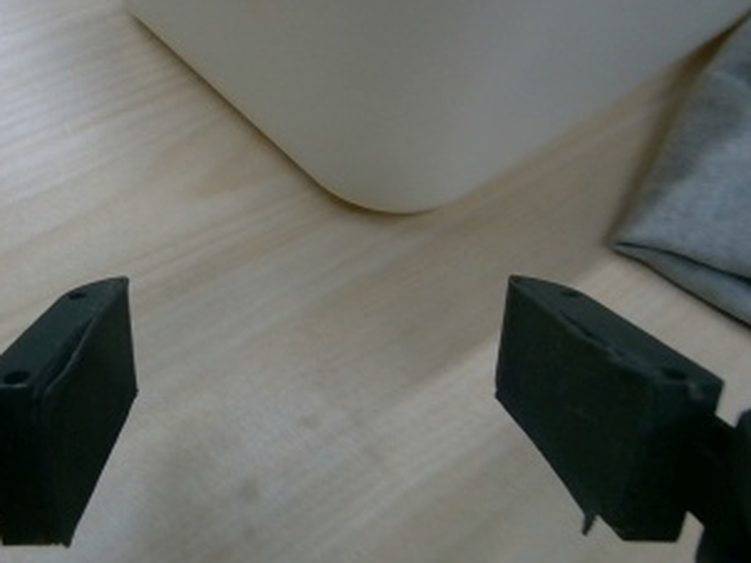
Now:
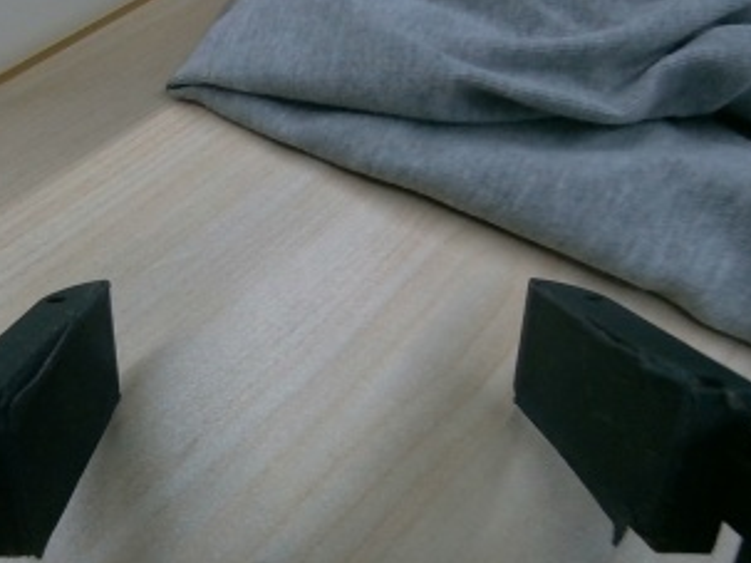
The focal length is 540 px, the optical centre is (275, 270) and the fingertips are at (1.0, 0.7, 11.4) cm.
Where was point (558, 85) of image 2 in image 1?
out of view
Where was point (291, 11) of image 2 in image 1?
out of view
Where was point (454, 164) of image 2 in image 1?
out of view
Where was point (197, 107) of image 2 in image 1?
[641, 266]
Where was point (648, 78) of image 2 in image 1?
out of view
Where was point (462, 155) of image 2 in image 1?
out of view
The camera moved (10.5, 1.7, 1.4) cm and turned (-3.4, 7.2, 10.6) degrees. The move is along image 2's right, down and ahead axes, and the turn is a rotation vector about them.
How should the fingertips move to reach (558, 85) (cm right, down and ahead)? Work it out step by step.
In image 1: out of view, so can't triangulate
Depth ≈ 13.8 cm
Right of the camera = (x - centre x) × depth / focal length = (558 - 275) × 13.8 / 540 = 7.2 cm
Down from the camera = (y - centre y) × depth / focal length = (85 - 270) × 13.8 / 540 = -4.7 cm
Offset = (right, down, depth) - fingertips = (7.2, -4.7, 13.8) - (1.0, 0.7, 11.4) = (6.2, -5.4, 2.4) cm
Between the fingers? no
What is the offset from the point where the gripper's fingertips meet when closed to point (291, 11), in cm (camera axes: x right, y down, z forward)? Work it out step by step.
In image 1: out of view, so can't triangulate
Depth ≈ 14.9 cm
Right of the camera = (x - centre x) × depth / focal length = (291 - 275) × 14.9 / 540 = 0.4 cm
Down from the camera = (y - centre y) × depth / focal length = (11 - 270) × 14.9 / 540 = -7.1 cm
Offset = (right, down, depth) - fingertips = (0.4, -7.1, 14.9) - (1.0, 0.7, 11.4) = (-0.6, -7.8, 3.5) cm
Between the fingers? no
